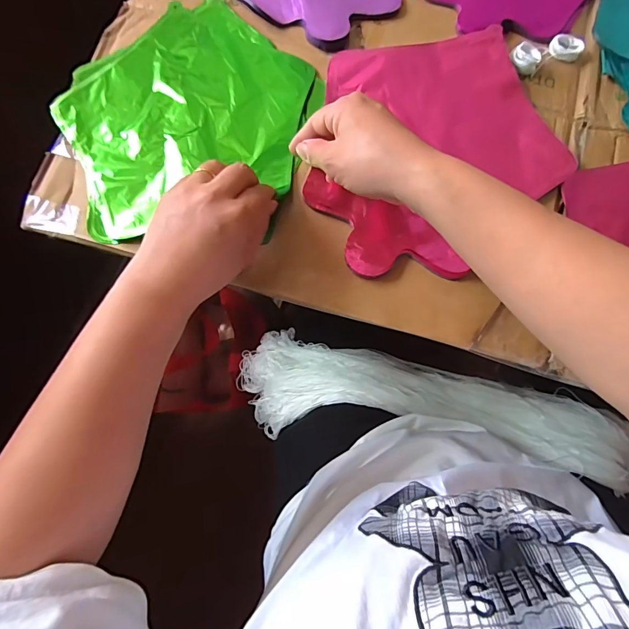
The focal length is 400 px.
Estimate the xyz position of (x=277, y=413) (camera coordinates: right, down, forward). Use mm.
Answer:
(-44, 124, 541)

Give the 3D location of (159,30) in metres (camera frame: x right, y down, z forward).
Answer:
(-0.157, -0.293, 0.397)

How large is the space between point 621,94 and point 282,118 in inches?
13.17

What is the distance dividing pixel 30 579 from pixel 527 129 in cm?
48.1

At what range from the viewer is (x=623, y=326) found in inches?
7.78

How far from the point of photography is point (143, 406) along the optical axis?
0.29 metres

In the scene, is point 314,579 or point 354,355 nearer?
point 314,579

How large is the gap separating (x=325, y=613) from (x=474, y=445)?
0.926 ft

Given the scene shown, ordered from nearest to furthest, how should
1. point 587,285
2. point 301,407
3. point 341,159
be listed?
point 587,285 < point 341,159 < point 301,407

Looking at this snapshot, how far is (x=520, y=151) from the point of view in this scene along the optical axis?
1.131 ft

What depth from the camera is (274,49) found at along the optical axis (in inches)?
15.07

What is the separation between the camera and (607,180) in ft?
1.10

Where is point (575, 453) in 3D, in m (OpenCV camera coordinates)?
(0.314, 0.163, 0.471)

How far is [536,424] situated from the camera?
0.49 metres

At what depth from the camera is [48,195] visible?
1.261 ft

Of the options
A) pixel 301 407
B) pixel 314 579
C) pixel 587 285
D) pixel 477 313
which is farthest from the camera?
pixel 301 407

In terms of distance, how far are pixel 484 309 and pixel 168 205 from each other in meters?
0.26

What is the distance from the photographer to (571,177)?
1.112 feet

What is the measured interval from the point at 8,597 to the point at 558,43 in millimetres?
587

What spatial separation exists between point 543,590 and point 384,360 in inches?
14.20

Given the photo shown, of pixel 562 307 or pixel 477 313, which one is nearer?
pixel 562 307

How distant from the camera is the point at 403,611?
0.19 meters

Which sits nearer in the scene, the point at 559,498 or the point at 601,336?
the point at 601,336
